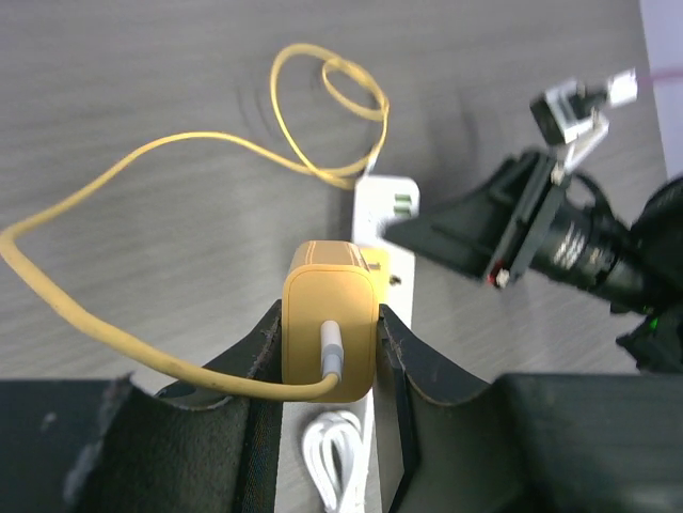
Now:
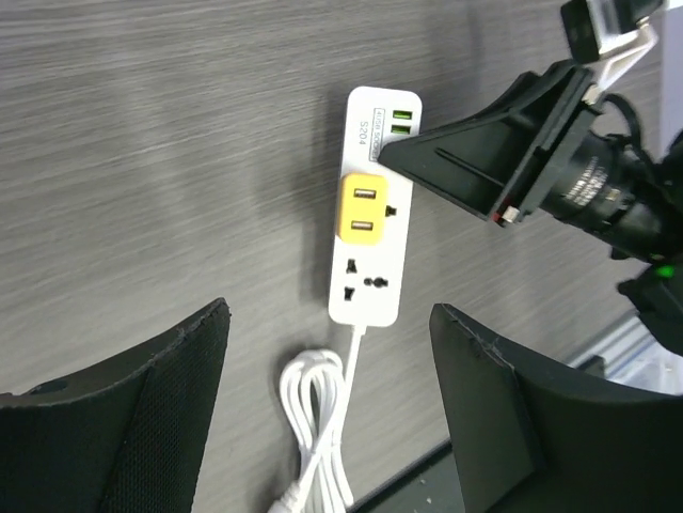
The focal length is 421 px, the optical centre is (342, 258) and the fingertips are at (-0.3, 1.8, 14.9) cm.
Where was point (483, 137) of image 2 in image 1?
[472, 213]
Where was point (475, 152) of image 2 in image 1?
[466, 226]
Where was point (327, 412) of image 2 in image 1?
[348, 470]
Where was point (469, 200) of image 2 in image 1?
[465, 266]
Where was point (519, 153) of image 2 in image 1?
[502, 224]
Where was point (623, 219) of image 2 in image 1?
[609, 277]
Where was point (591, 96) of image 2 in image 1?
[557, 175]
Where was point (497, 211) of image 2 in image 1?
[491, 273]
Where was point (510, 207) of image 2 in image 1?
[502, 270]
